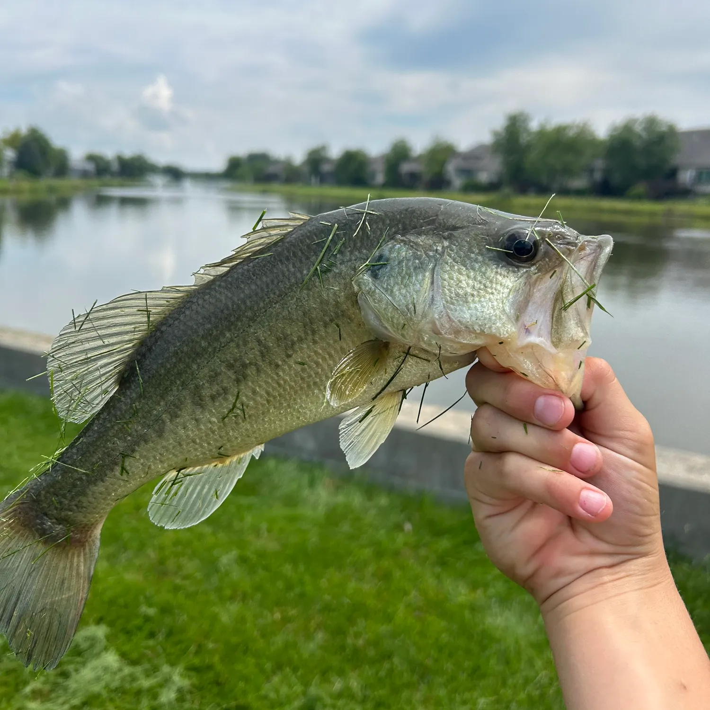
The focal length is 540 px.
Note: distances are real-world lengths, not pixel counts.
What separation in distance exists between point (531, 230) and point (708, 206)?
30160 mm

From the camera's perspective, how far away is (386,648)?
3162 mm

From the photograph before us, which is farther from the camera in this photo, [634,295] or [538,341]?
[634,295]

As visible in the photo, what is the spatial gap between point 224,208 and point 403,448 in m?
42.5

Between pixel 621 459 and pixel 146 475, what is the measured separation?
1.47 meters

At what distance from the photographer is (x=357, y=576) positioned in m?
3.69

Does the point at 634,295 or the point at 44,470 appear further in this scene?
the point at 634,295

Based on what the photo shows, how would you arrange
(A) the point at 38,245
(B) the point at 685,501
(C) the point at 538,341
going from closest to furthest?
(C) the point at 538,341, (B) the point at 685,501, (A) the point at 38,245

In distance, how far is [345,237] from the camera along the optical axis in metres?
1.52

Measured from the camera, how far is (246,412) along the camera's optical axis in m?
1.58

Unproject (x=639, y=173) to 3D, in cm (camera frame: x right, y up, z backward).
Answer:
(1731, 1108, -3319)

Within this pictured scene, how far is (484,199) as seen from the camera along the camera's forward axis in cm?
1825

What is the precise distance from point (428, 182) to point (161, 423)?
1570 inches

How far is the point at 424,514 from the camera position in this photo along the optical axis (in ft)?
14.2

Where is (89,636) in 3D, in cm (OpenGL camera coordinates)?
(-146, -155, -300)

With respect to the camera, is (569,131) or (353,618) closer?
(353,618)

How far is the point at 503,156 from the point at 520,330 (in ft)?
123

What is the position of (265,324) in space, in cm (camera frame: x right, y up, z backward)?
(-26, 9, -156)

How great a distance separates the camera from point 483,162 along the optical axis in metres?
48.7

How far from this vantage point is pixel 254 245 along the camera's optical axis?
1594 millimetres

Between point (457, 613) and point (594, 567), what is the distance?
74.4 inches

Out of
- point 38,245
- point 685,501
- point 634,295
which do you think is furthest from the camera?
point 38,245

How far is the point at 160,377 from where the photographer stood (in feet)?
5.22
